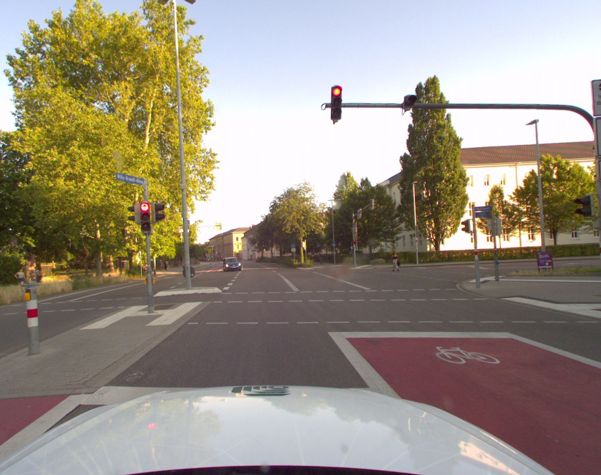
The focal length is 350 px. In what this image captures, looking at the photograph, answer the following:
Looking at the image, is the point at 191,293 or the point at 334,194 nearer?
the point at 191,293

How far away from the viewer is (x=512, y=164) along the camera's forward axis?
56555 millimetres

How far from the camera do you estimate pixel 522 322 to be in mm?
8455

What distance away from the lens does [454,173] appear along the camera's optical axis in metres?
40.6

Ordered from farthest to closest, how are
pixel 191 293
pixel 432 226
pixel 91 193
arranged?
pixel 432 226
pixel 91 193
pixel 191 293

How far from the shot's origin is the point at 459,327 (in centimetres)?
776

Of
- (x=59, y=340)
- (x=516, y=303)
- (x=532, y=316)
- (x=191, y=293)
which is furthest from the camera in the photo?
(x=191, y=293)

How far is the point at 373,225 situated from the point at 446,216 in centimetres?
838

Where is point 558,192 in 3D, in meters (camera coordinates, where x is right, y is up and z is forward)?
(27.68, 4.75, 42.65)

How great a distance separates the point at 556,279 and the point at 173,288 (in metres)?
18.8

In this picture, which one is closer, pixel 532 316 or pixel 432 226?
pixel 532 316

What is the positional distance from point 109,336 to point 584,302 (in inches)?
499

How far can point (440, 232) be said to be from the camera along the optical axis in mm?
42779

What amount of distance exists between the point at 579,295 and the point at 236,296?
11339 mm

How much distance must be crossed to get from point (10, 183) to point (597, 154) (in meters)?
51.6

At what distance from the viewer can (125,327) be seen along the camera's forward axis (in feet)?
24.6

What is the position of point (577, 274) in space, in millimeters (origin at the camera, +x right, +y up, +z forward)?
(13892, -1941, 19872)

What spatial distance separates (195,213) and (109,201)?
1673 cm

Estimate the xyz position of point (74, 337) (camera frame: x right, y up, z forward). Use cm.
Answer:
(-479, -208, 672)

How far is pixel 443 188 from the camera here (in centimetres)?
4052

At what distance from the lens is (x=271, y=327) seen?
24.2 ft

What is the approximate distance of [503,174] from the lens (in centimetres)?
5633

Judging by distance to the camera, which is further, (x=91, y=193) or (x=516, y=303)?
(x=91, y=193)
